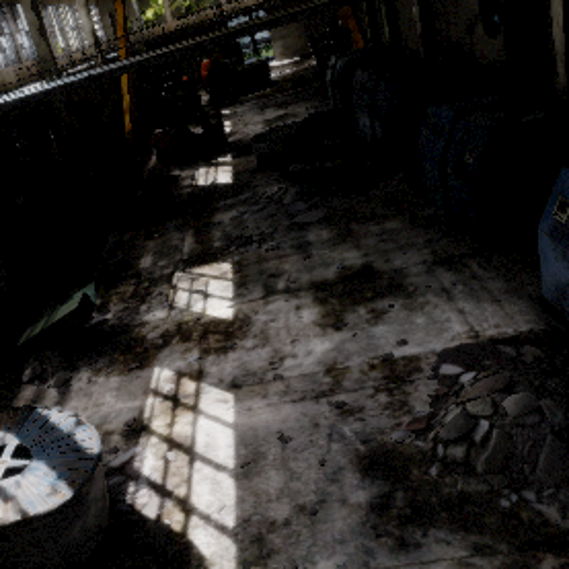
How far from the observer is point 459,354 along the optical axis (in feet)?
28.5

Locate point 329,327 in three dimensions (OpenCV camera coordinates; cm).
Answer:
(58, 65, 999)

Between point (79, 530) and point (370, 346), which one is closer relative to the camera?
point (79, 530)

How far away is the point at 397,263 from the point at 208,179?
10.4m

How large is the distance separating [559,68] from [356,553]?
1117 cm

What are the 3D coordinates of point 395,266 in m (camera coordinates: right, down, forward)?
(1.71, -0.29, 11.57)

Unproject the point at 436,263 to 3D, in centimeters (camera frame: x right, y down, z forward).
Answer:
(229, -31, 1132)

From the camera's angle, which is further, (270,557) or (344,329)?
(344,329)

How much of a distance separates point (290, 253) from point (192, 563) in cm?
779

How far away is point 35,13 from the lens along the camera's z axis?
839 inches

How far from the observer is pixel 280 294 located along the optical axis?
11.4 m

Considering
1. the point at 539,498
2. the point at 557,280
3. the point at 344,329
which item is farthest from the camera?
the point at 344,329

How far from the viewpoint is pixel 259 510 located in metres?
6.64

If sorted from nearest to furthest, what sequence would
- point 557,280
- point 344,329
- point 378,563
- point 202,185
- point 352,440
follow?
point 378,563
point 352,440
point 557,280
point 344,329
point 202,185

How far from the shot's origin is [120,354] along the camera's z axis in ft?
34.4

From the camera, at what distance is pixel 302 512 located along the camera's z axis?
6539 mm

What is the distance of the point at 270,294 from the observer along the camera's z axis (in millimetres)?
11512

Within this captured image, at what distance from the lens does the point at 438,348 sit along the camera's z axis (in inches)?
352

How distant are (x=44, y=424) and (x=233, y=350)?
3.54 meters

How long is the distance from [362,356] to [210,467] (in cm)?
270

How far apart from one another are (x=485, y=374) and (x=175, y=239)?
956 centimetres

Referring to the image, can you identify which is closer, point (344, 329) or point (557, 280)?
point (557, 280)

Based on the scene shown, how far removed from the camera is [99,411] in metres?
8.93
